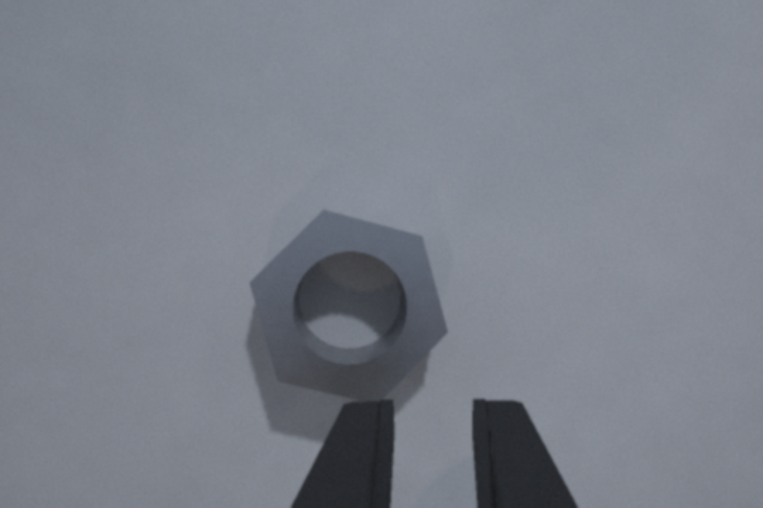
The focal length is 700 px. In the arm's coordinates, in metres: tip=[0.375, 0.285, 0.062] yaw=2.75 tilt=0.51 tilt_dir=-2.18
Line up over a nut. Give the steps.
Nut: pixel (339, 363)
Where the gripper would land: (403, 348)
Offset right in the picture ≈ -0.013 m
Offset up in the picture ≈ -0.002 m
Picture right, in the arm's axes = (cos(yaw), sin(yaw)) = (cos(2.75), sin(2.75)) = (-0.924, 0.382)
Picture up, in the arm's axes = (-sin(yaw), cos(yaw)) = (-0.382, -0.924)
Move = offset right × picture right + offset up × picture up = -0.013 × (-0.924, 0.382) + (-0.002) × (-0.382, -0.924) = (0.013, -0.003) m
Goal = tip + move = (0.375, 0.285) + (0.013, -0.003) = (0.388, 0.282) m
Distance to move = √(0.013² + (-0.003)²) = 0.013 m
Lined up to begin with (within 0.02 m)? 0.013 < 0.02, so yes
